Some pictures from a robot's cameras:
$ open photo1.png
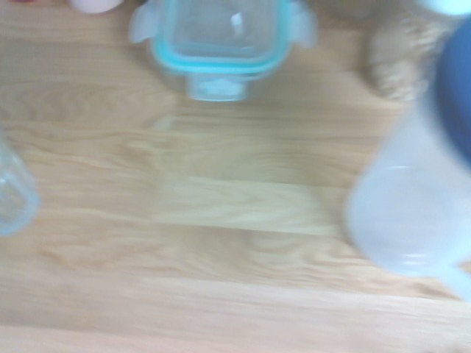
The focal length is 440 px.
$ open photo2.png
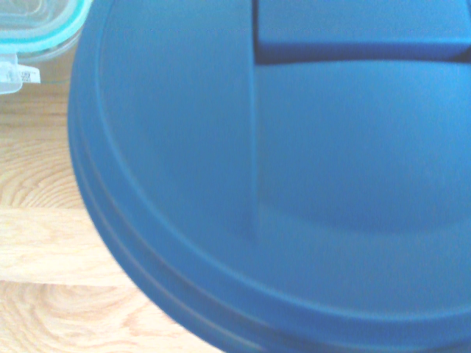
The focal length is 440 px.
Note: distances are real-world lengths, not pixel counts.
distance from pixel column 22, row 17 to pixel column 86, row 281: 7 inches
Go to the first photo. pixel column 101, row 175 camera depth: 17 inches
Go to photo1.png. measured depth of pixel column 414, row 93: 18 inches
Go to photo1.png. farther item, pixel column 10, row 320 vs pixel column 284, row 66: pixel column 284, row 66
